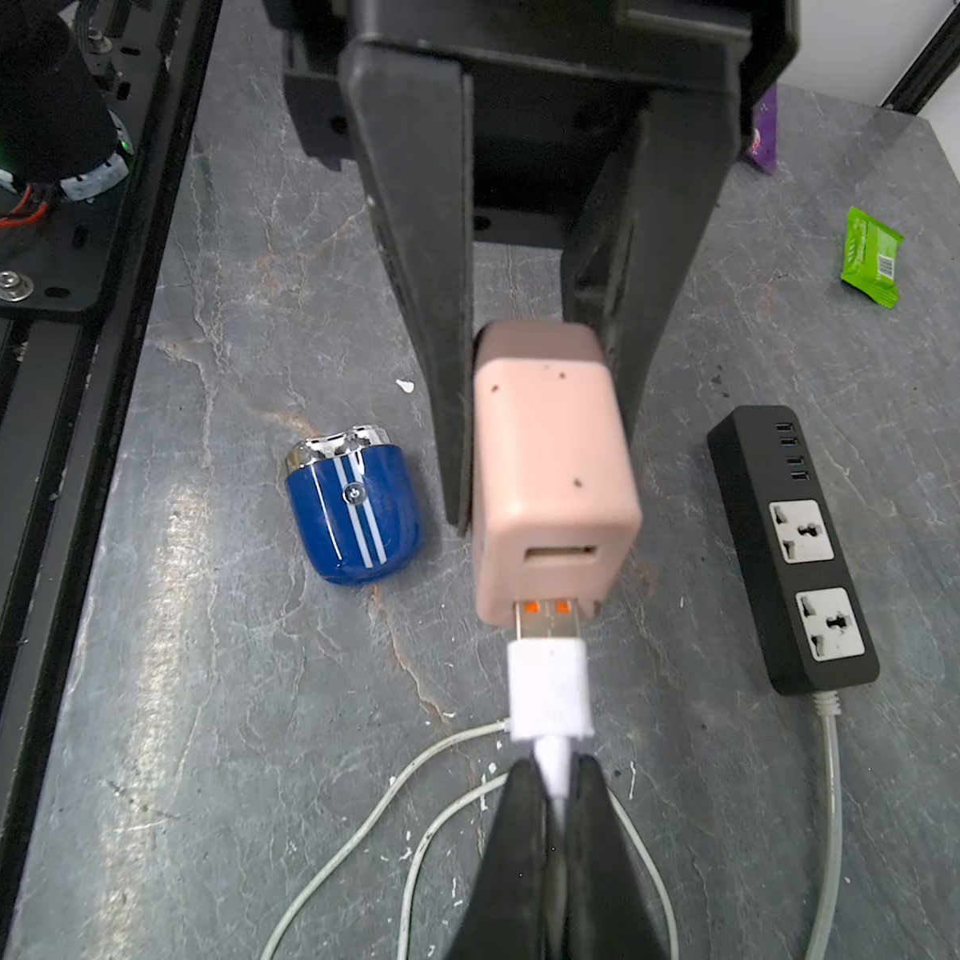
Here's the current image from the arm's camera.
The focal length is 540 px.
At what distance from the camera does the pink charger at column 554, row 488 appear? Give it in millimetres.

Roughly 84 millimetres.

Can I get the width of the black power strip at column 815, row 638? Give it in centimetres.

Roughly 5.7 centimetres.

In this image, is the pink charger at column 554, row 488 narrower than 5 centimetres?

Yes

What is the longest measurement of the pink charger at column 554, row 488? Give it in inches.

About 1.9 inches.

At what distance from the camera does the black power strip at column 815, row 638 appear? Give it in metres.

0.291 metres.

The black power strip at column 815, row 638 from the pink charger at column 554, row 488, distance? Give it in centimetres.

About 26.4 centimetres.

